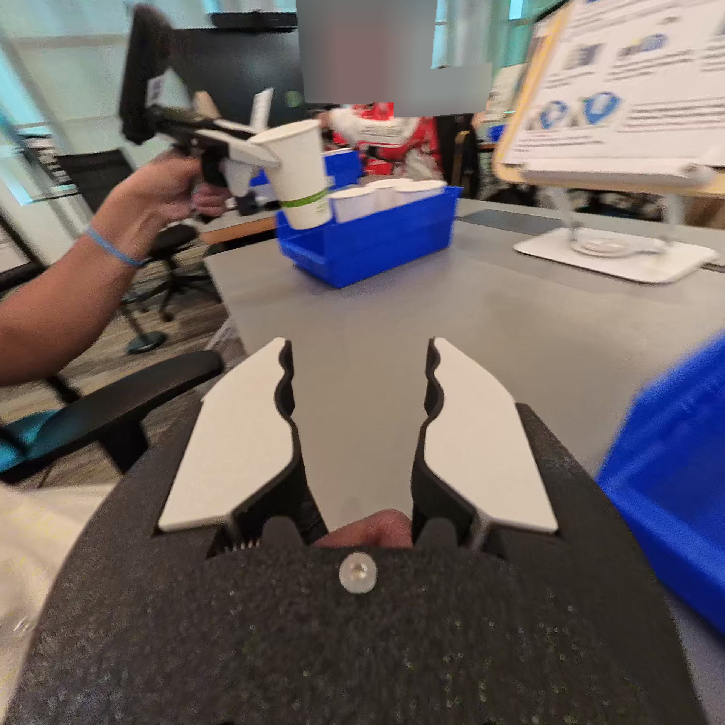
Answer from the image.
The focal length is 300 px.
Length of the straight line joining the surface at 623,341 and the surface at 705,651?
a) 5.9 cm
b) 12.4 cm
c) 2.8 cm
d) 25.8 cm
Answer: d
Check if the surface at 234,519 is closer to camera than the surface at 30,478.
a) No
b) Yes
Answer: b
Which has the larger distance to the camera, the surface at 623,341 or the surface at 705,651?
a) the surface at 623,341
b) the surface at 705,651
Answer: a
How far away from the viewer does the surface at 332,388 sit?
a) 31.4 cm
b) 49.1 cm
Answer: a
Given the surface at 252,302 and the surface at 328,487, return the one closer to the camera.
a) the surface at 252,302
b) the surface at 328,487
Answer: b
